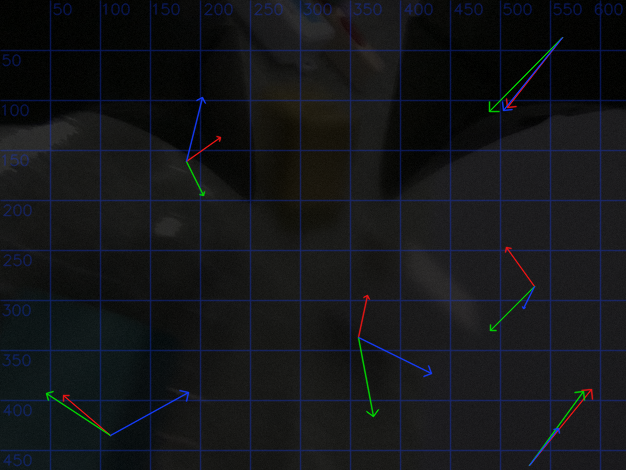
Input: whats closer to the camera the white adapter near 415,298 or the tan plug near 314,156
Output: Looks like the tan plug.
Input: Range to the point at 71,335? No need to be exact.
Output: Close to 9cm.
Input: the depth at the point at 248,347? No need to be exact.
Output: Approximately 16cm.
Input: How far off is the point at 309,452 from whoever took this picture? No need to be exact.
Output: 16cm.
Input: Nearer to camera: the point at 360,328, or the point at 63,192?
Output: Going with the point at 63,192.
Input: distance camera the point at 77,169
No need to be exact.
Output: 15cm, roughly.
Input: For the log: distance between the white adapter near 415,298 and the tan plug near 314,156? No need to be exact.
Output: approx 9cm
